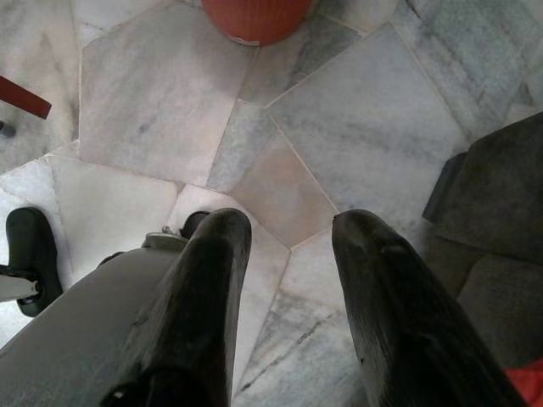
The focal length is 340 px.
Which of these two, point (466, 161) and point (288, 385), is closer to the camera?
point (466, 161)

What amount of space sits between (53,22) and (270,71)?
39.2 cm

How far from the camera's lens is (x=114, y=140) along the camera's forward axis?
0.62m

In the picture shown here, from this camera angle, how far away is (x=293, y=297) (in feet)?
2.19

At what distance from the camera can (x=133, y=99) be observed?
621mm

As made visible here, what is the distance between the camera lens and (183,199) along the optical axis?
639 mm

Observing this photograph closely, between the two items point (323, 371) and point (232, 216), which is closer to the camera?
point (232, 216)

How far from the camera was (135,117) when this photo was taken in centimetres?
62.3

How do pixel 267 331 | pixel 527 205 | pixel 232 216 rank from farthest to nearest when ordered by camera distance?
1. pixel 267 331
2. pixel 527 205
3. pixel 232 216

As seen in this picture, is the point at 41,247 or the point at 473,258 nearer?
the point at 473,258

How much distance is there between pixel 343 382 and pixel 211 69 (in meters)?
0.66

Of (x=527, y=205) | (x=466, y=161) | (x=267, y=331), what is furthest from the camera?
(x=267, y=331)

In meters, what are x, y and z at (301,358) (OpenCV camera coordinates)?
(0.062, 0.316, 0.677)

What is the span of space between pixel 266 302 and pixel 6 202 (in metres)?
0.51

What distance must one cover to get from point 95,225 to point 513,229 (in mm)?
662

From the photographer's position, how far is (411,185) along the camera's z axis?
67.4 centimetres

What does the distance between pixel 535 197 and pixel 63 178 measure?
734 mm

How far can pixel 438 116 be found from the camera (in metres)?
0.67

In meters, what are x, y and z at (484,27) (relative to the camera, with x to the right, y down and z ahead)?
(0.420, -0.337, 0.668)

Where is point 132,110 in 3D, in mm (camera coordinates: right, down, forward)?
(-251, -161, 622)

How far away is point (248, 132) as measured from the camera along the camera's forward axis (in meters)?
0.64

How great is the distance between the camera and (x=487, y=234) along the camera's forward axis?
0.47 metres

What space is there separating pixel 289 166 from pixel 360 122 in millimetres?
161
